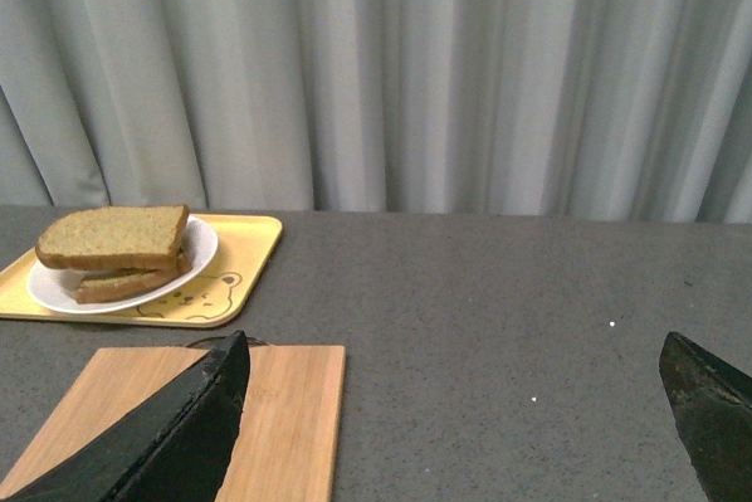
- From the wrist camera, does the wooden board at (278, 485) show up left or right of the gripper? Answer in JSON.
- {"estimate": "left"}
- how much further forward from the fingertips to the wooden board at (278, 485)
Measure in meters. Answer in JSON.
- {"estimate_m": 0.139}
